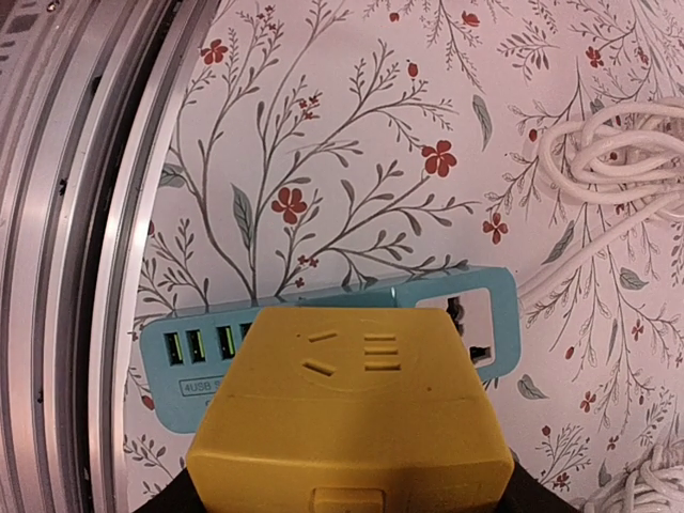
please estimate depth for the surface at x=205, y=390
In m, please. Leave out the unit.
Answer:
0.13
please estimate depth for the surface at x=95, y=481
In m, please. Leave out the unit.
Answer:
0.16
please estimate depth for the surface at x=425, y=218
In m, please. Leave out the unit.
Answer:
0.17
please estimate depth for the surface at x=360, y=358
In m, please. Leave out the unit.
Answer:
0.08
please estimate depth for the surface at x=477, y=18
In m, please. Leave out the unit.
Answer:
0.18
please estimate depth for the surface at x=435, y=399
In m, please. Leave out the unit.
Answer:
0.07
